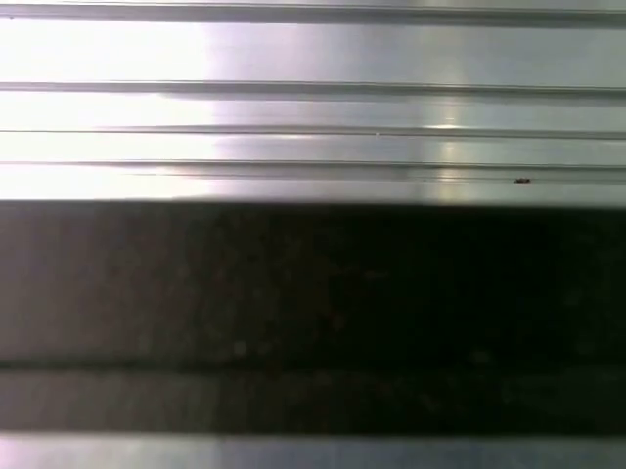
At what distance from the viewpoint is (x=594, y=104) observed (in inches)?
7.75

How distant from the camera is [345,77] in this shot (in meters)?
0.19

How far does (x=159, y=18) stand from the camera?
0.19 meters

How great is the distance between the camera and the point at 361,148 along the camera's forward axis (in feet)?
0.65

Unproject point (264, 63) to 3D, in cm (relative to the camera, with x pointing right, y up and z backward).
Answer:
(-2.3, 8.8, -19.4)

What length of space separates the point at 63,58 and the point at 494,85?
0.22 metres

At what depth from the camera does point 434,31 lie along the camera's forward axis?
7.65 inches

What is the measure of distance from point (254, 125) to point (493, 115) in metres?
0.12

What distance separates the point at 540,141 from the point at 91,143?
230 millimetres

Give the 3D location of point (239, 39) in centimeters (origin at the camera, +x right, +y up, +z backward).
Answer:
(-3.6, 10.0, -19.3)

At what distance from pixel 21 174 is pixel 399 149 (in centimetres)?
19.2

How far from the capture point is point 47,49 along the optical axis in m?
0.19

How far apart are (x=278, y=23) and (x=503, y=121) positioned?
12.4cm

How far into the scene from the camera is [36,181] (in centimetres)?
19.5

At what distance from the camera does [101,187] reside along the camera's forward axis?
195mm

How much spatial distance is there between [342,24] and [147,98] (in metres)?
0.10

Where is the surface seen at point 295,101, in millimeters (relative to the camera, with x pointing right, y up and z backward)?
(-8, 69, -195)

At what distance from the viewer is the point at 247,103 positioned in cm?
19.5
